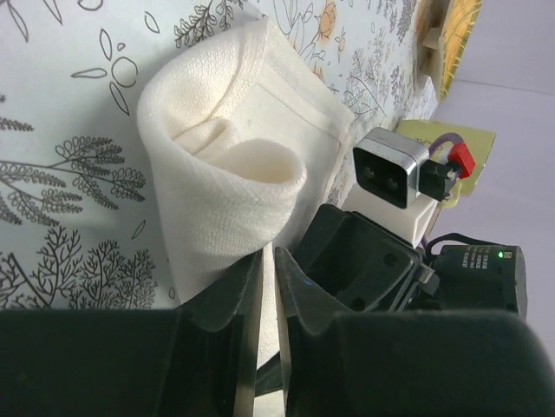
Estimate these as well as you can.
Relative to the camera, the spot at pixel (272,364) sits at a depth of nineteen centimetres.
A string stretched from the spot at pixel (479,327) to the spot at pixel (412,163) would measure eighteen centimetres.
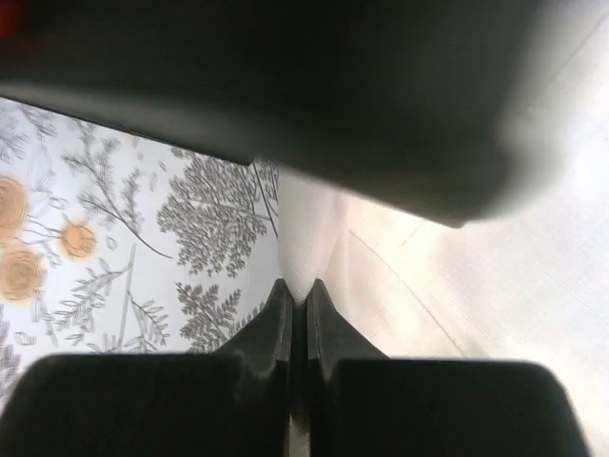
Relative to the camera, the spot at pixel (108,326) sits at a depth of nineteen centimetres.
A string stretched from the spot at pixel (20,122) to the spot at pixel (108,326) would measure thirteen centimetres.
